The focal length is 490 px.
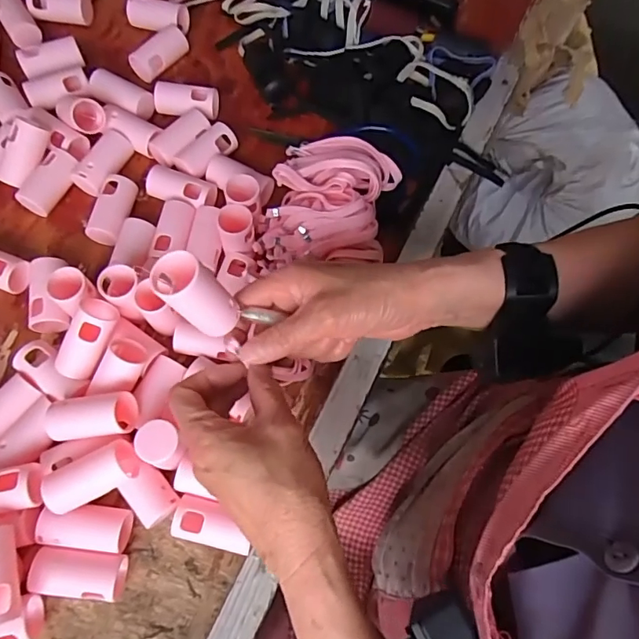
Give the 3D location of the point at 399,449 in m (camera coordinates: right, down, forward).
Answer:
(0.074, 0.119, 0.452)

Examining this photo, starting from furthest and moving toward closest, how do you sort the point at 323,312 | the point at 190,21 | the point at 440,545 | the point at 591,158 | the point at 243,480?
the point at 591,158 → the point at 190,21 → the point at 440,545 → the point at 323,312 → the point at 243,480

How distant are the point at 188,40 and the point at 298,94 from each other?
16.1 cm

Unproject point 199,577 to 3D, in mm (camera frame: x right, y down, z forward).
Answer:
(-93, 200, 382)

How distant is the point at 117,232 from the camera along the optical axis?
1.499ft

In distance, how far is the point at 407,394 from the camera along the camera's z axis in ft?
1.64

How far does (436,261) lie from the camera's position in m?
0.32

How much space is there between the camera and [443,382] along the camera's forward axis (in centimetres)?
50.9

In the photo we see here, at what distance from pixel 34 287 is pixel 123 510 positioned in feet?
0.68

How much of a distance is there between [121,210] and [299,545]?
1.154 ft

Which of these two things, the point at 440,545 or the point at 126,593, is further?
the point at 126,593

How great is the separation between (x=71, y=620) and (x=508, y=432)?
0.35 m

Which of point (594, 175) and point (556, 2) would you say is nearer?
point (556, 2)

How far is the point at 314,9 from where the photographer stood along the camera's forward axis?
0.56 metres

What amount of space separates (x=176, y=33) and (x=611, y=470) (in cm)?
57.7

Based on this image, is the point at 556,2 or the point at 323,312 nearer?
the point at 323,312

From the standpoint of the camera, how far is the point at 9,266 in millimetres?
433

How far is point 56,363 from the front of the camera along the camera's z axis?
0.40m

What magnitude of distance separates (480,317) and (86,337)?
0.30 metres

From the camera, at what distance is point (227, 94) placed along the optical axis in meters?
0.55

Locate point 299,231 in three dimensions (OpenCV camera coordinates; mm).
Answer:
(-18, -77, 433)

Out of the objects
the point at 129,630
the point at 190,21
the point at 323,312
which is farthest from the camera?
the point at 190,21

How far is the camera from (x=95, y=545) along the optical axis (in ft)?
1.20
